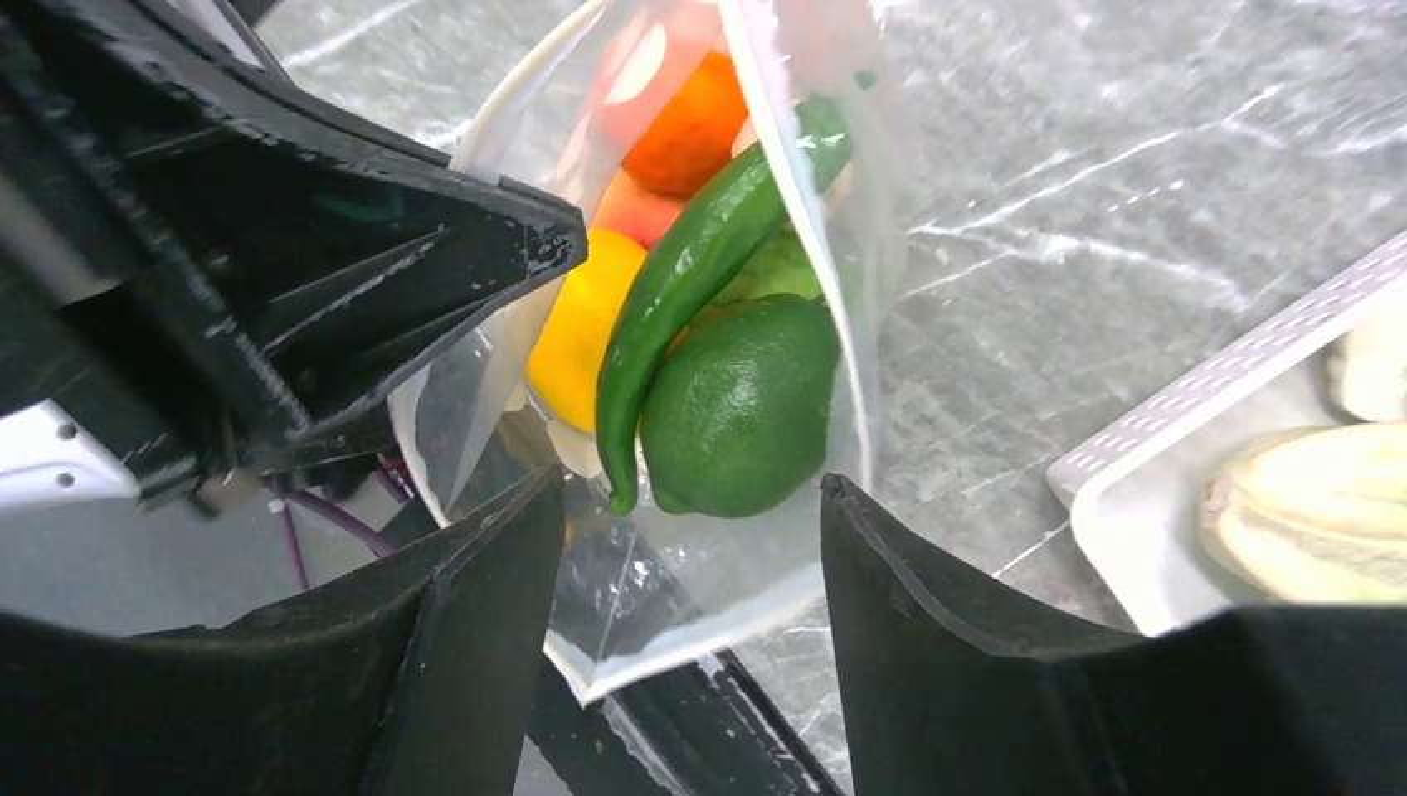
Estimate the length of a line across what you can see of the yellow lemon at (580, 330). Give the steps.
True span ≈ 7.5 cm
Edge pixels: (556, 412), (610, 231)
Span in pixels = √((610 - 556)² + (412 - 231)²) = 189 px
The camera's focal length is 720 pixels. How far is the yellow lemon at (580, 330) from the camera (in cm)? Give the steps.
Distance = focal length · true span / span in pixels = 720 · 7.5 / 189 = 28.6 cm
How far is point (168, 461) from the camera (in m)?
0.130
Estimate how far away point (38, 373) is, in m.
0.112
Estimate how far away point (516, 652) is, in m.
0.112
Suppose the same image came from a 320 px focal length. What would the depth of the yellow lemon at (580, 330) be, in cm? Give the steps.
Distance = focal length · true span / span in pixels = 320 · 7.5 / 189 = 12.7 cm
